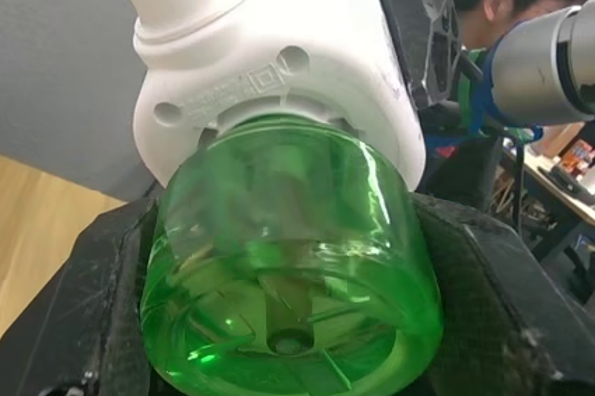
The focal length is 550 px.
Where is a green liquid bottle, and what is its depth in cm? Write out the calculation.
Pixel: (293, 301)
Opposite edges: (149, 266), (430, 266)
Apparent size = 430 - 149 = 281 px
Actual size ≈ 4.0 cm
Depth = focal length * actual size / apparent size = 550 * 4.0 / 281 = 7.8 cm
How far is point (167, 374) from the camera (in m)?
0.084
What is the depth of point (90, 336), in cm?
6.2
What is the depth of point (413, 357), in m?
0.080
